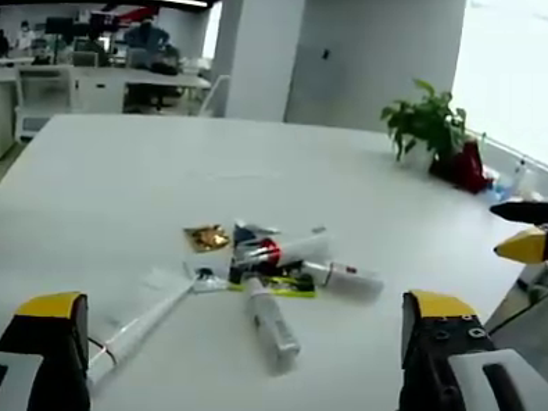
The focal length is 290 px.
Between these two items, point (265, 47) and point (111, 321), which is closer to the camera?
point (111, 321)

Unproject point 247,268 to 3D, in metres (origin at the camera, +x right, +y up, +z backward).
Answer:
(-0.033, -0.084, -0.382)

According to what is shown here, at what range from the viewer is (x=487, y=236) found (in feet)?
2.111

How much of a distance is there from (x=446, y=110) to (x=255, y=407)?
1.153 m

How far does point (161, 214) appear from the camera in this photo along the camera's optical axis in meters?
0.481

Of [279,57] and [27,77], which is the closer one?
[27,77]

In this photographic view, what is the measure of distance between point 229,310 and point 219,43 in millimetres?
3206

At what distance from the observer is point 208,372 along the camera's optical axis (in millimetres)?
253

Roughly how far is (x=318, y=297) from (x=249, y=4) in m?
2.931

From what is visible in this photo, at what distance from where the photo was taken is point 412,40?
2351 millimetres

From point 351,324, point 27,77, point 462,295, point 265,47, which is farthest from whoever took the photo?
point 265,47

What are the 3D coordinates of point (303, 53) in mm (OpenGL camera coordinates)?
(441, 2079, -3677)

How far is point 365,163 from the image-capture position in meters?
1.030

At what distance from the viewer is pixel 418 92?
2.440 m

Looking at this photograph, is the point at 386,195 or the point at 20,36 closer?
the point at 386,195

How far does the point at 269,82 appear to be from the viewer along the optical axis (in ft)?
9.729

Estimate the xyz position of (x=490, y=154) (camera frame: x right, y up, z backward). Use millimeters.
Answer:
(1823, 338, -1945)

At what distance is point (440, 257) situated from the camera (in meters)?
0.527

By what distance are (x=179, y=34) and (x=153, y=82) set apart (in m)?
3.524

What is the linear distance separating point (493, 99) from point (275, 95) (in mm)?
2263

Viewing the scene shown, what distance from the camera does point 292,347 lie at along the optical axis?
0.277 meters

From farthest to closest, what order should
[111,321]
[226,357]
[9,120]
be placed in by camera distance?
[9,120] → [226,357] → [111,321]

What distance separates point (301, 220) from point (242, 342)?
313 mm
